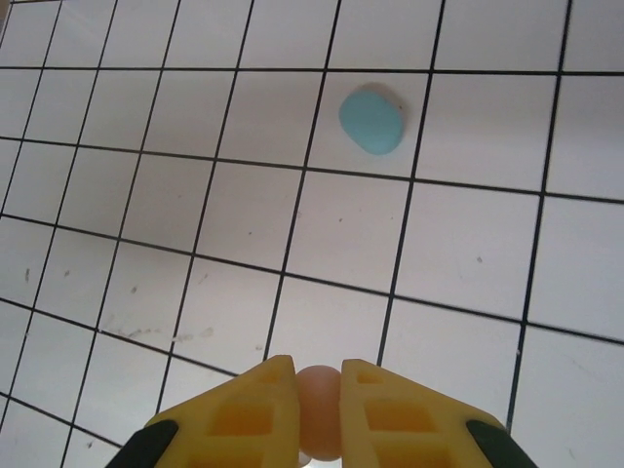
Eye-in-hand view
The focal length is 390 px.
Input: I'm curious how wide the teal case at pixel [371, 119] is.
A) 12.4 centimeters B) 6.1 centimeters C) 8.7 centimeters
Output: B
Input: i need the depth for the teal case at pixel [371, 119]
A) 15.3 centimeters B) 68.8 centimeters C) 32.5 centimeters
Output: C
